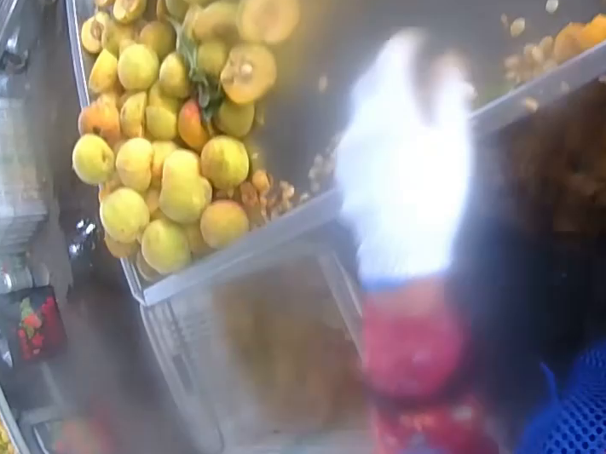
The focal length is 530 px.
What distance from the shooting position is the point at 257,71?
547 mm

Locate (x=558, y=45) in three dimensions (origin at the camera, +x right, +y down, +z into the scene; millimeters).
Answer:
(203, -144, 366)

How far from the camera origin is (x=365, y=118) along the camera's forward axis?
32.3 cm

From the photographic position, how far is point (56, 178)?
6.280 ft

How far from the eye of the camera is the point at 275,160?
58.0 cm

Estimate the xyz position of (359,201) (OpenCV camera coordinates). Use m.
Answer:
(0.036, -0.016, 0.333)

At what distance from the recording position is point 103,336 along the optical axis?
1863mm

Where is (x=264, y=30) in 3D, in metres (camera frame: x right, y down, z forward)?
(-0.047, -0.203, 0.529)

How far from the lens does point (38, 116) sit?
202.8cm

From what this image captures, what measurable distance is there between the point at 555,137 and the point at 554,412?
1.282 feet

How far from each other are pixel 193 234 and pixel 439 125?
40.9 centimetres

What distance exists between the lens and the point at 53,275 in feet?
6.812

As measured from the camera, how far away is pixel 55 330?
2049 mm

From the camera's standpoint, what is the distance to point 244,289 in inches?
44.08
